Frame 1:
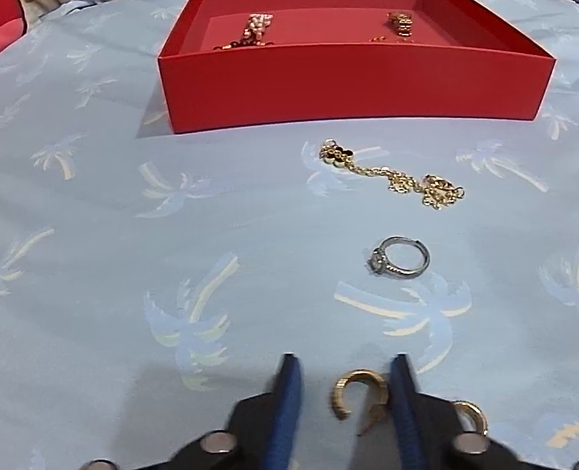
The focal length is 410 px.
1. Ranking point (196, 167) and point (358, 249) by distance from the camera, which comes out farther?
point (196, 167)
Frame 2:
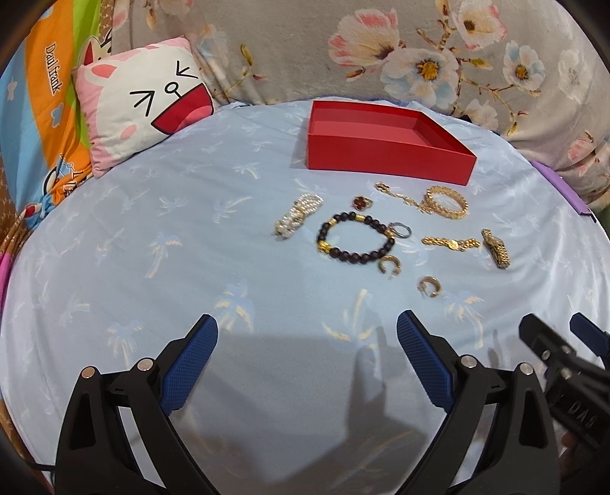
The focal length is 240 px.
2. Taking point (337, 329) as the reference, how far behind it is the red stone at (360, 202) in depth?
84mm
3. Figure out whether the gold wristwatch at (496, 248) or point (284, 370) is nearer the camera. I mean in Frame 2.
point (284, 370)
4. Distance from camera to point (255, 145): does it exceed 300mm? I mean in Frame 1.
no
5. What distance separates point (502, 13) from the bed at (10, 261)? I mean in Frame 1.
508mm
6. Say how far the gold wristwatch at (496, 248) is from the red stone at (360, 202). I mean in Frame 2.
152mm
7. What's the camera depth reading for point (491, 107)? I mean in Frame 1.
230mm
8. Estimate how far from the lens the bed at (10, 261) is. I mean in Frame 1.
165mm
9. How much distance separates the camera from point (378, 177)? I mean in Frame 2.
279mm
